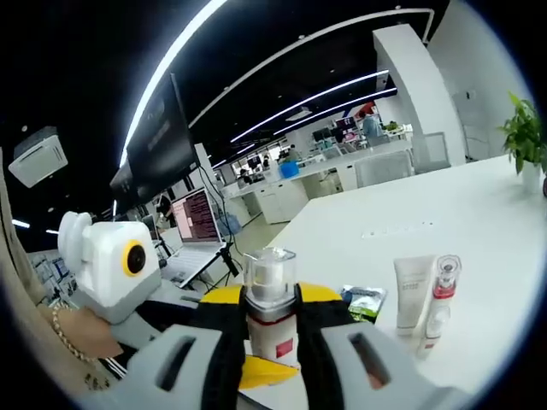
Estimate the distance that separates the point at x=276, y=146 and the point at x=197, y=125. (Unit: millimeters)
2238 mm
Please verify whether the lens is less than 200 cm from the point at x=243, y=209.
No
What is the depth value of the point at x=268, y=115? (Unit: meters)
It's 4.399 m away.
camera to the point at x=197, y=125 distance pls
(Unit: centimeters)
Depth: 354.2 cm.
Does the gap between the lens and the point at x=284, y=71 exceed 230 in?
No
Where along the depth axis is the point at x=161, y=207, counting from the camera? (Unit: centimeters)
About 313.1 cm from the camera.
